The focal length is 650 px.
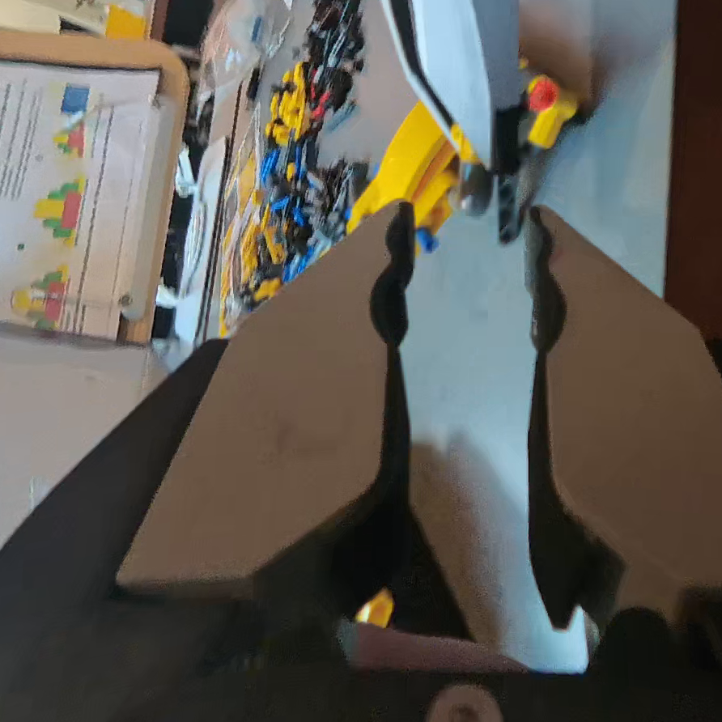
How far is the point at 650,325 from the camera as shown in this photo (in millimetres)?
91

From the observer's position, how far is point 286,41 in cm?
50.8

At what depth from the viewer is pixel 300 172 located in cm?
41.6

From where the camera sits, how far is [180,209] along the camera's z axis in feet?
3.097

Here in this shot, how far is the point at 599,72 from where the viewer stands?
16.6 cm

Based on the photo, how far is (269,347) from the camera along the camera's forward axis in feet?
0.318

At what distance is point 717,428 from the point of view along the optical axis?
76 mm

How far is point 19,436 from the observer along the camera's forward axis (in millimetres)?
615
